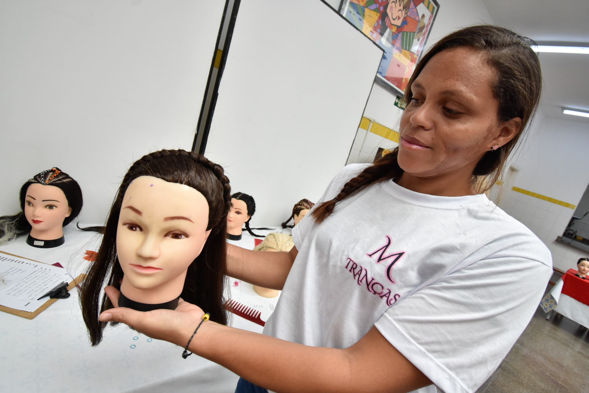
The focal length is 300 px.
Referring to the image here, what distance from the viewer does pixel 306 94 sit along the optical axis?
2.43 meters

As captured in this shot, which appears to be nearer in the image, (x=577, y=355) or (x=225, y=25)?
(x=225, y=25)

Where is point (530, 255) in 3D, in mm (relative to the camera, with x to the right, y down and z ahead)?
(484, 121, 607)

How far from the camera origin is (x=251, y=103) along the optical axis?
211 cm

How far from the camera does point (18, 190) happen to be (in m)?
1.57

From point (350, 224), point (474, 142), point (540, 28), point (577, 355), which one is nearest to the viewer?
point (474, 142)

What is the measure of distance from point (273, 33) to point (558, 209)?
862 centimetres

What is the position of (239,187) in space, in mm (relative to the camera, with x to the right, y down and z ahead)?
(-431, -72, 2348)

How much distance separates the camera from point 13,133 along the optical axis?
1442 millimetres

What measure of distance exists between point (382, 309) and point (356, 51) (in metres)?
2.55

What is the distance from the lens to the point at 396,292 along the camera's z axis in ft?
2.26

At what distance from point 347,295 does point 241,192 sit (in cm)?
170

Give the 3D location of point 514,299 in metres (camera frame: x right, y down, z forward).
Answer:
(0.43, 0.20, 0.59)

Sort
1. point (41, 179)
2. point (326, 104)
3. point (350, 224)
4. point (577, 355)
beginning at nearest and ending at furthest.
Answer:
point (350, 224) → point (41, 179) → point (326, 104) → point (577, 355)

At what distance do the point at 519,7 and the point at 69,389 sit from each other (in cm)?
587

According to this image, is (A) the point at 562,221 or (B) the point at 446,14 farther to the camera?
(A) the point at 562,221

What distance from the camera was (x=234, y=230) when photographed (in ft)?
7.16

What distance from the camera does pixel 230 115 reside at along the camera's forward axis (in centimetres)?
203

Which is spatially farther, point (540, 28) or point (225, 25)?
point (540, 28)

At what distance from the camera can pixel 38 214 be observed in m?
1.46

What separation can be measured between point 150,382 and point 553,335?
4.94 meters

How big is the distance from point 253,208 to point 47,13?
5.09 ft

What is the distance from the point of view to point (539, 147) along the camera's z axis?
775 centimetres
